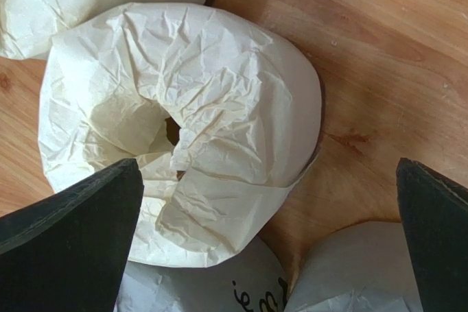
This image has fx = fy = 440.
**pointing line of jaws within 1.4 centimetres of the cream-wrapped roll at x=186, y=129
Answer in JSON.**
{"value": false}

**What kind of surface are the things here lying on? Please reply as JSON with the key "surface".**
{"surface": "brown wood or wood-look surface"}

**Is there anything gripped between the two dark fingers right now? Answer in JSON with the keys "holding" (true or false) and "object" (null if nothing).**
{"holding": false, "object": null}

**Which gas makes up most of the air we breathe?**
Nitrogen

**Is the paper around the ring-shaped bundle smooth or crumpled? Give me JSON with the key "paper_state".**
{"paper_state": "crumpled"}

